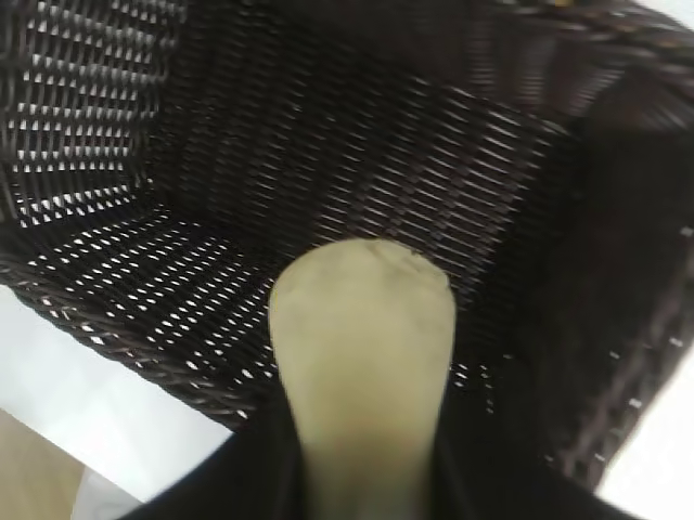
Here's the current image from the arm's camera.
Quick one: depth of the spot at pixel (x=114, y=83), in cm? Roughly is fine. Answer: 30 centimetres
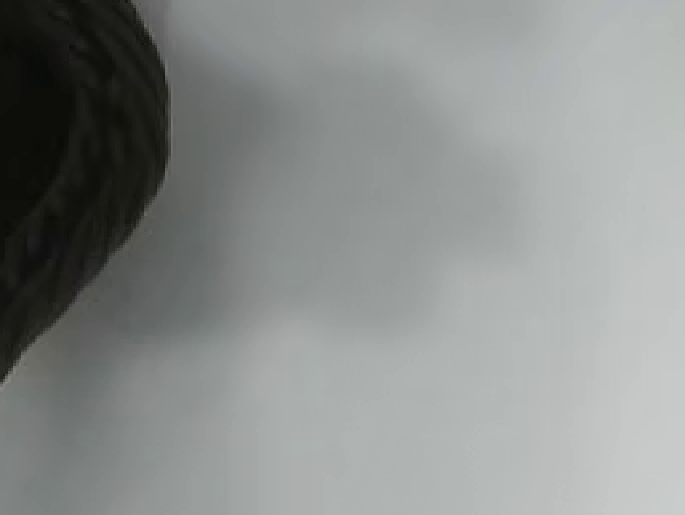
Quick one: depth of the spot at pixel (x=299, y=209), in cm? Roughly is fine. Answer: 33 centimetres
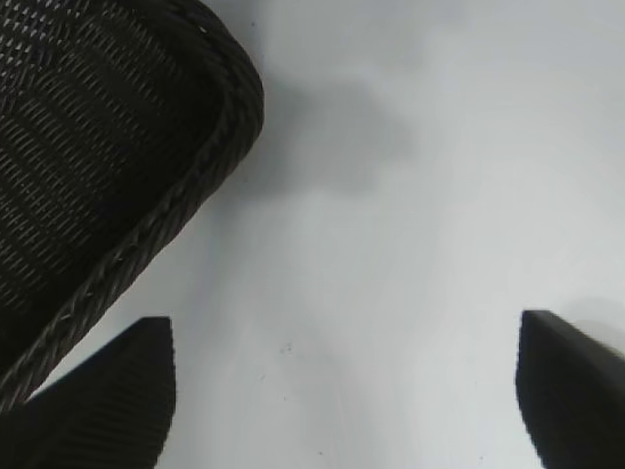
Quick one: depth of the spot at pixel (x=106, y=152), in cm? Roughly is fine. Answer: 36 centimetres
